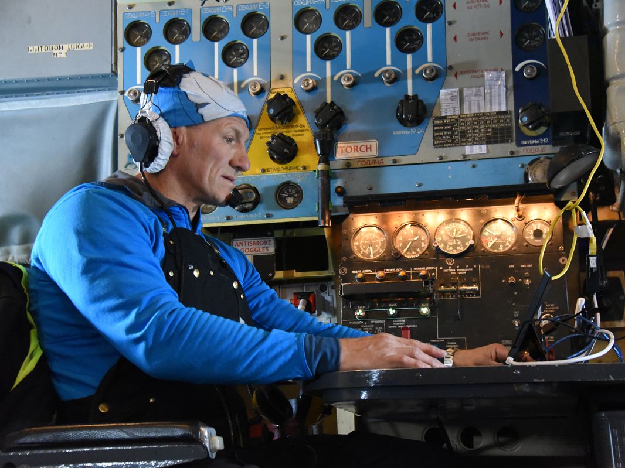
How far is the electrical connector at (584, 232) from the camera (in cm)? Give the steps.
Edge pixels: (574, 231), (593, 231)
Physical span ≈ 4.6 cm
Span in pixels = 593 − 574 = 19 px
Focal length ≈ 730 px
Depth = focal length × physical span / span in pixels = 730 × 4.6 / 19 = 176.7 cm
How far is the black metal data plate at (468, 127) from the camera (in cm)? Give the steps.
Edge pixels: (432, 132), (513, 126)
Physical span ≈ 29.7 cm
Span in pixels = √((513 − 432)² + (132 − 126)²) = 81 px
Depth = focal length × physical span / span in pixels = 730 × 29.7 / 81 = 267.7 cm
